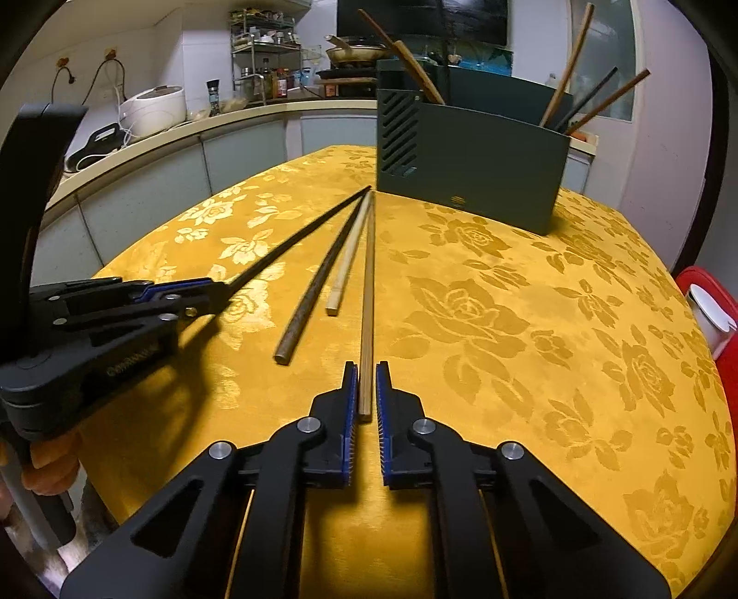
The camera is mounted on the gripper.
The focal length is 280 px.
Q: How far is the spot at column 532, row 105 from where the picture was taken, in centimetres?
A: 20.6 centimetres
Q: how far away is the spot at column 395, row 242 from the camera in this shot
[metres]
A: 0.229 metres
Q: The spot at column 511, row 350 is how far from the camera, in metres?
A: 0.143 metres
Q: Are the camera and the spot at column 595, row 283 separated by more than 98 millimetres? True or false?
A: true
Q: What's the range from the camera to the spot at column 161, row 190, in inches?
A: 23.3 inches
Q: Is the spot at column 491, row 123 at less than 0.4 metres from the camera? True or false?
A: true
